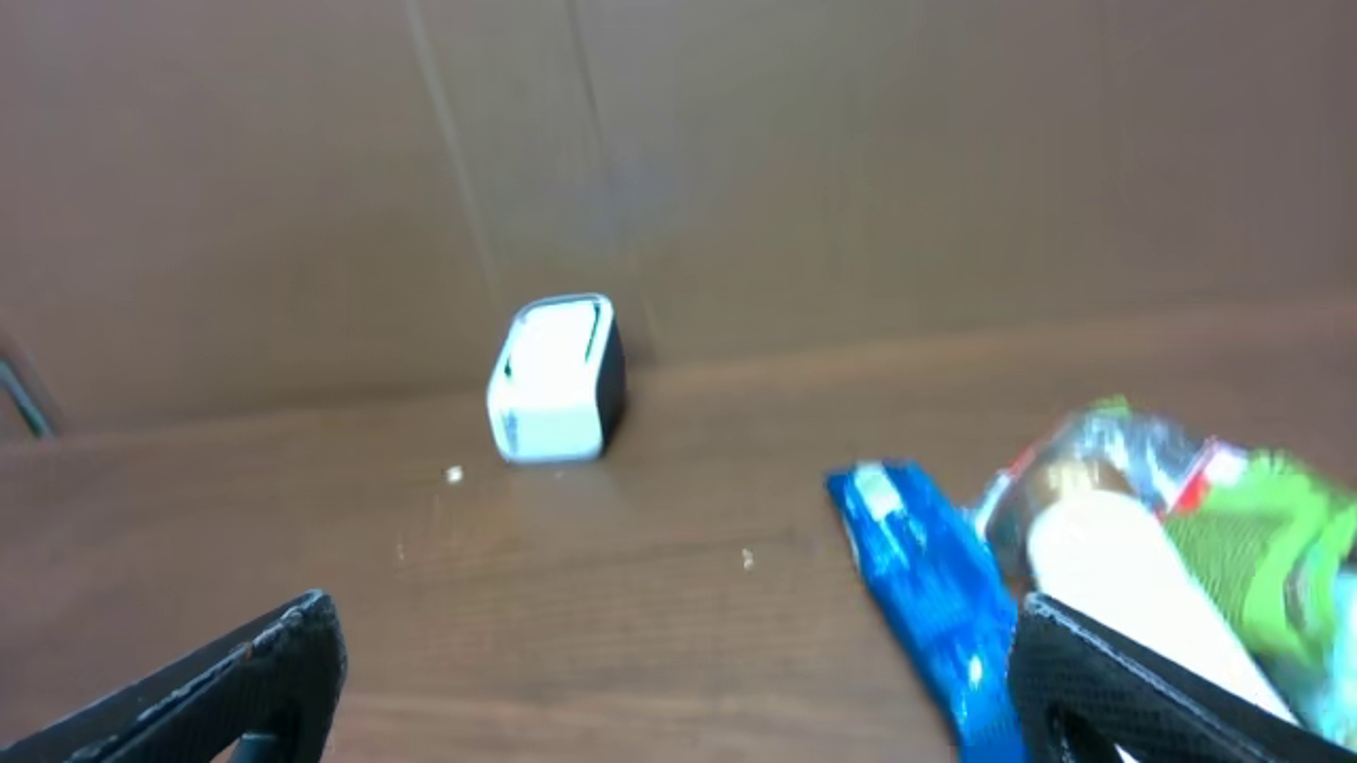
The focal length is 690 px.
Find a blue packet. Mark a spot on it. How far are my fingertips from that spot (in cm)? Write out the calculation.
Where the fingertips would meet: at (670, 630), depth ≈ 9.5 cm
Blue packet: at (921, 554), depth ≈ 32.3 cm
Forward = object depth - fingertip depth = 32.3 - 9.5 = 22.8 cm
Right of the fingertips ≈ 11.7 cm
Down from the fingertips ≈ 4.8 cm
Total distance = √(forward² + right² + down²) = √(22.8² + 11.7² + 4.8²) = 26.1 cm
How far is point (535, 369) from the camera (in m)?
0.533
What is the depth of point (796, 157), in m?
0.558
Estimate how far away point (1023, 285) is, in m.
0.566
